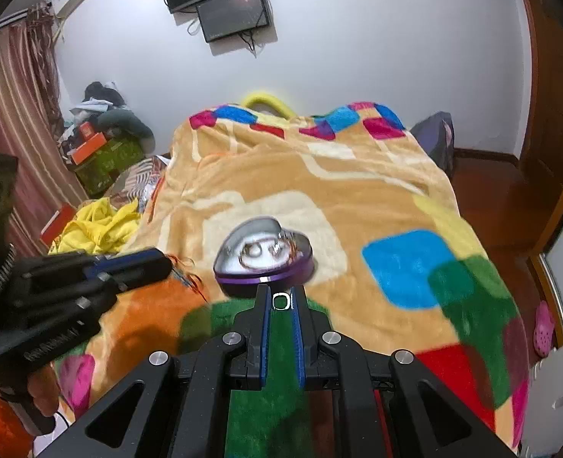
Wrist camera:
distant one of the surface at x=365, y=56, the surface at x=200, y=151 - The surface at x=365, y=56
distant one of the surface at x=177, y=102, the surface at x=446, y=161 - The surface at x=177, y=102
distant one of the surface at x=270, y=434, the surface at x=382, y=312 - The surface at x=382, y=312
